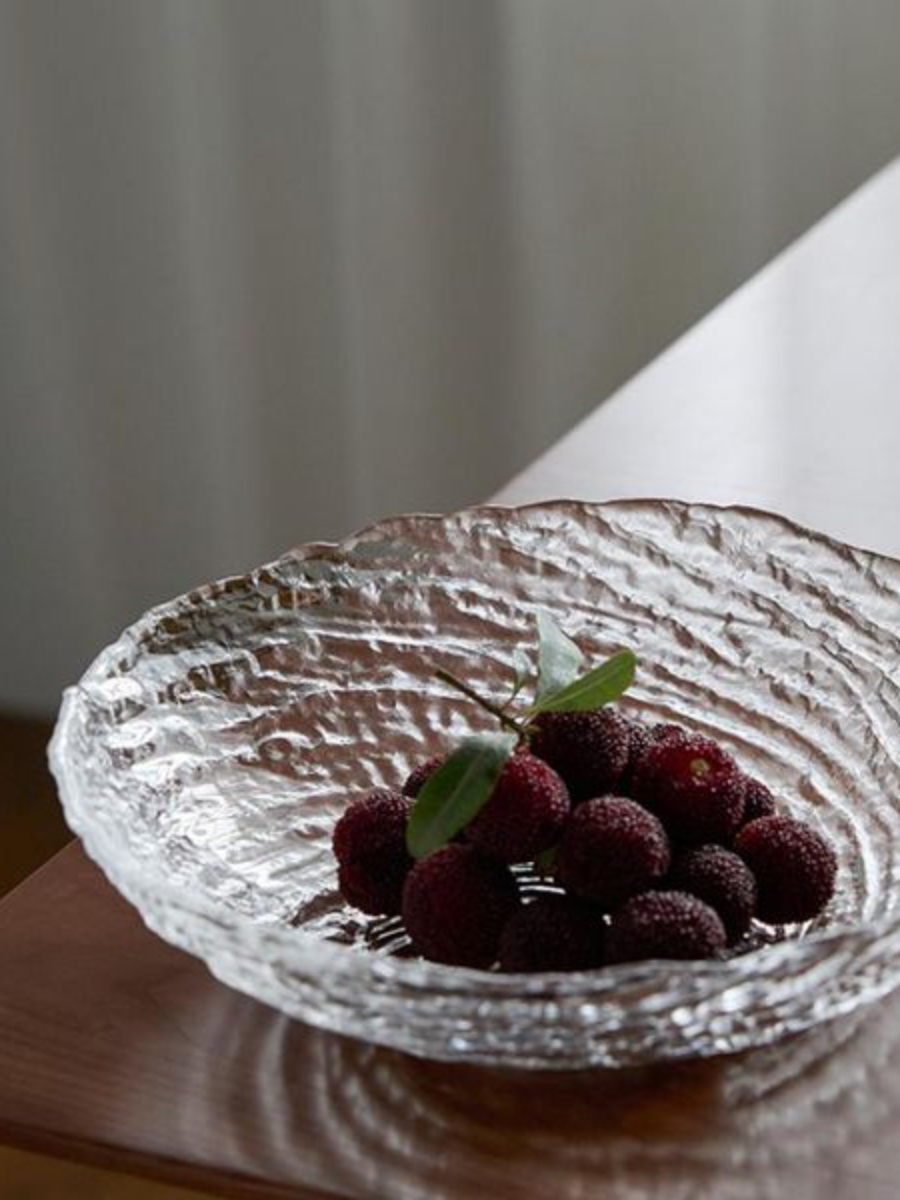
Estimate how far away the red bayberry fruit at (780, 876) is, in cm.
80.1
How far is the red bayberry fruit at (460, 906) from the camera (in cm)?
77.4
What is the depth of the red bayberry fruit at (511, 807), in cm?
78.2
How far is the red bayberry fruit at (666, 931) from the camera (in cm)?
76.2
